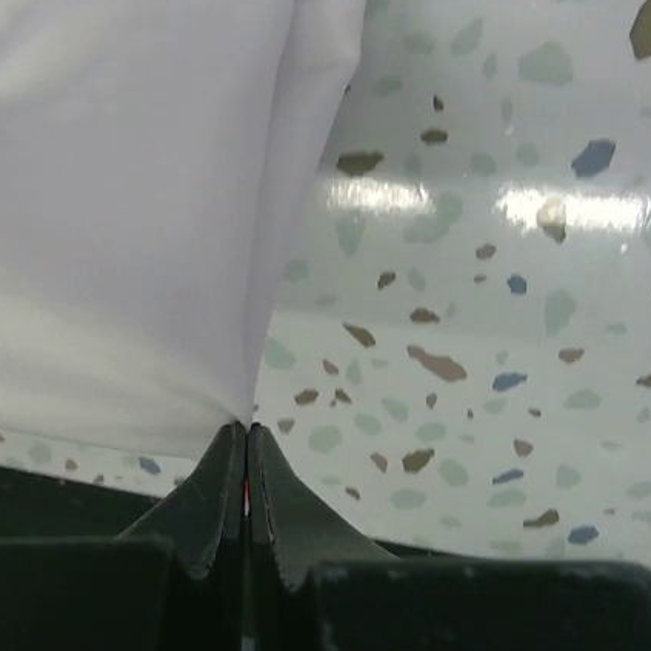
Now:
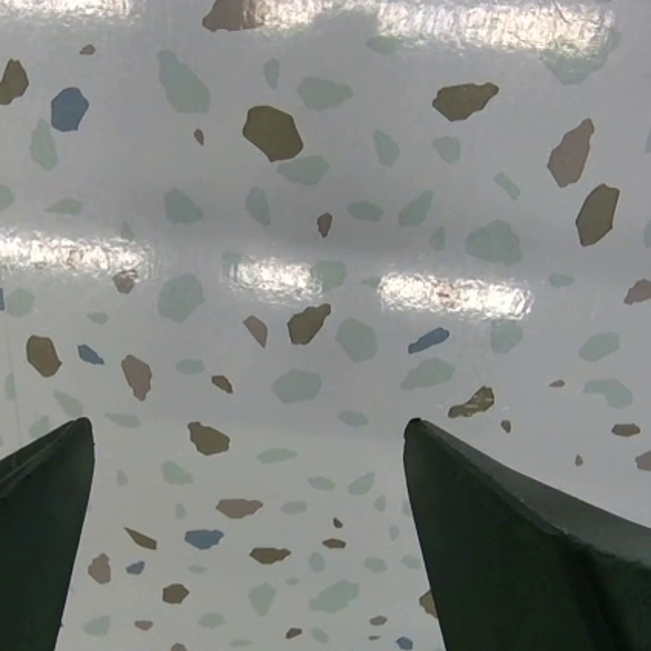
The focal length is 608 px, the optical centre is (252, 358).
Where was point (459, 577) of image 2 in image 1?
on the gripper
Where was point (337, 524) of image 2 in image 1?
[437, 105]
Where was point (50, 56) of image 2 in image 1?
out of view
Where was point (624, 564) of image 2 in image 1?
on the gripper
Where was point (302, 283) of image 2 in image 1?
out of view
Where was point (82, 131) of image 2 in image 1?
out of view
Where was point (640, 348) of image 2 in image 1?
out of view
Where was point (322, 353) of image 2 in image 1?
out of view
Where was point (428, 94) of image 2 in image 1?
out of view
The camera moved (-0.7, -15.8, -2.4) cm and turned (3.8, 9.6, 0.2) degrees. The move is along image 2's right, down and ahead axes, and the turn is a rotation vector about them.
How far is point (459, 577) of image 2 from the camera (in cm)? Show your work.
Same point in image 1: it moves with the camera, so can't triangulate
Depth ~ 10.7 cm
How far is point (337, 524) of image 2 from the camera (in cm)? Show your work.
Same point in image 1: (437, 105)
Lens distortion: small
With the camera's turn undone = (437, 105) rotated by (-3.8, -9.6, -0.2) degrees = (326, 159)
Parallax in y = 159 - 524 = -365 px
Pixels from centre = 159 - 358 = -199 px
Depth = (focal length * move down - pixels from centre * move ahead) / parallax = (608 * (-15.8) - (-199) * (-2.4)) / (-365) = (-9606.4 - 477.6) / (-365) = -10084 / (-365) = 27.6 cm
